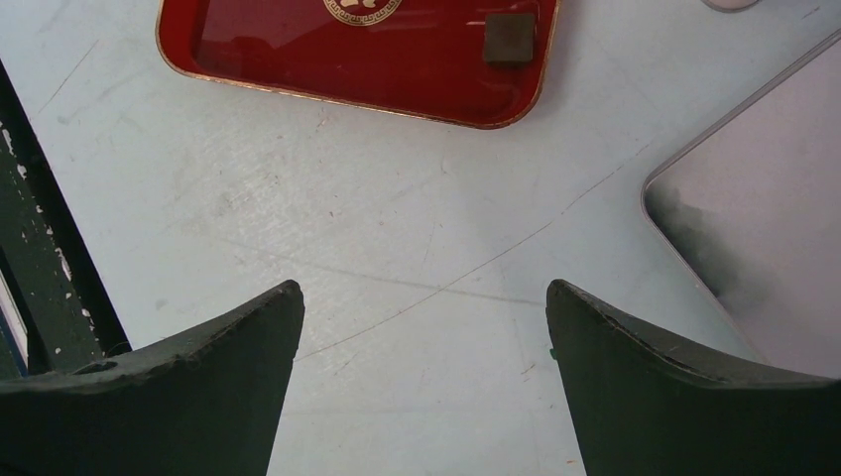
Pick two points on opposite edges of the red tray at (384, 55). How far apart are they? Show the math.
Real size ≈ 22.8 cm
Opposite edges: (169, 64), (544, 64)
Size in the image = 544 - 169 = 375 px
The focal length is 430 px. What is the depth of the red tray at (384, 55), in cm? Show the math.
Distance = focal length · real size / size in the image = 430 · 22.8 / 375 = 26.1 cm
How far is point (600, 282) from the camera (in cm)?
25.1
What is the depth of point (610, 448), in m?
0.10
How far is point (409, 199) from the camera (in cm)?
26.6
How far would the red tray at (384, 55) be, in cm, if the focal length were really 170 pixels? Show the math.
Distance = focal length · real size / size in the image = 170 · 22.8 / 375 = 10.3 cm
